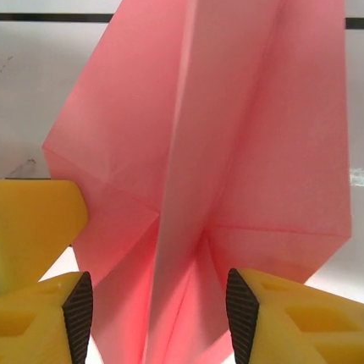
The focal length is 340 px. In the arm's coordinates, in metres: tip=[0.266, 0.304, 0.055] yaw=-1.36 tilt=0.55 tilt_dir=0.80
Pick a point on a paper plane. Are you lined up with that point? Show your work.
Paper plane: pixel (220, 127)
Going straight down, the gripper lands at: (189, 252)
Gap right in the image ≈ 0.013 m
Gap up in the image ≈ 0.047 m
Image right, in the arm's axes = (cos(yaw), sin(yaw)) = (cos(-1.36), sin(-1.36)) = (0.209, -0.978)
Image up, in the arm's axes = (-sin(yaw), cos(yaw)) = (0.978, 0.209)
Move = gap right × image right + gap up × image up = 0.013 × (0.209, -0.978) + 0.047 × (0.978, 0.209) = (0.049, -0.003) m
Target = tip + move = (0.266, 0.304) + (0.049, -0.003) = (0.315, 0.301) m
Length of the move = √(0.049² + (-0.003)²) = 0.049 m
Lined up (within 0.02 m)? 0.049 ≥ 0.02, so no
